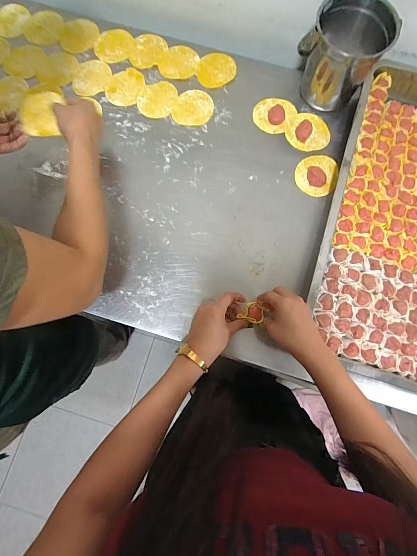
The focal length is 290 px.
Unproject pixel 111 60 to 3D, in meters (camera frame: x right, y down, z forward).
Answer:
(-0.201, -0.449, 0.593)

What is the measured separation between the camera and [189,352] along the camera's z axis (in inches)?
16.28

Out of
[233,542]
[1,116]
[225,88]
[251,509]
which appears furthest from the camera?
[225,88]

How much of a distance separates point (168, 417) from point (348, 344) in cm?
30.1

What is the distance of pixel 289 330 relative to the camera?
0.391 meters

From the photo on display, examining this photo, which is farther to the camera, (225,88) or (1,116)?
(225,88)

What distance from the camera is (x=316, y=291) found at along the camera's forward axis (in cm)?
46.7

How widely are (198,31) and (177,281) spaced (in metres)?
0.545

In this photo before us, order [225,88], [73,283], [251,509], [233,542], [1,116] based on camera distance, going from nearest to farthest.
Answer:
1. [233,542]
2. [251,509]
3. [73,283]
4. [1,116]
5. [225,88]

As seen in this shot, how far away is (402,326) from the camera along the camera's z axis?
467 millimetres

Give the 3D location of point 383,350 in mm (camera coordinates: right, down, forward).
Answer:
(285, 118, 467)

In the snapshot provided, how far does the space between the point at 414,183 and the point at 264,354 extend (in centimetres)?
40.7

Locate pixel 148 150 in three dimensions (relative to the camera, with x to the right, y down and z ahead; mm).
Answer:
(-116, -248, 557)

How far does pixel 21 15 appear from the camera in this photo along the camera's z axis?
60.3 centimetres

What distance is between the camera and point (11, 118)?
1.624 feet

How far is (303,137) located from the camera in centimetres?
55.6

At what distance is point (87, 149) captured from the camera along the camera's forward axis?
417mm

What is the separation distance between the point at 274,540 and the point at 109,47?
0.803 metres

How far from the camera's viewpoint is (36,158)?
0.538m

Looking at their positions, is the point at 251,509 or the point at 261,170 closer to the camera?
the point at 251,509

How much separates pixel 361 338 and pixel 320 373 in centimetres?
14.9

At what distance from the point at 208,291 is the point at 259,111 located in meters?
0.376

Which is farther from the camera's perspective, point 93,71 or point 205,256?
point 93,71
